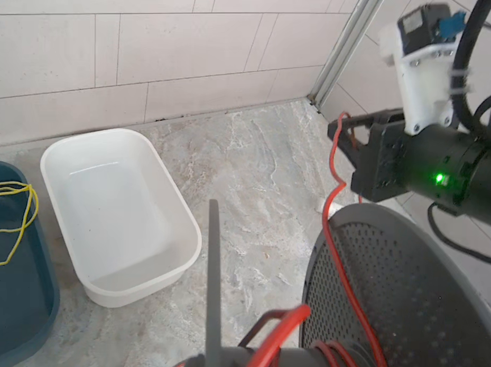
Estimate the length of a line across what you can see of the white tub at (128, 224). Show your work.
Real size: about 16.8 cm
Opposite edges: (63, 236), (174, 184)
Size in pixels = sqrt((174 - 63)^2 + (236 - 184)^2) = 123 px
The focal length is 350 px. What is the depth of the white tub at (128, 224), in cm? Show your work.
Distance from the camera = focal length * real size / size in pixels = 350 * 16.8 / 123 = 47.8 cm
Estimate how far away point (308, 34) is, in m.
0.751
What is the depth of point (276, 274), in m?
0.541
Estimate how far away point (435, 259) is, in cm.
9.7
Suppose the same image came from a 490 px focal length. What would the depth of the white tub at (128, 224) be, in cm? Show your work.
Distance from the camera = focal length * real size / size in pixels = 490 * 16.8 / 123 = 66.9 cm
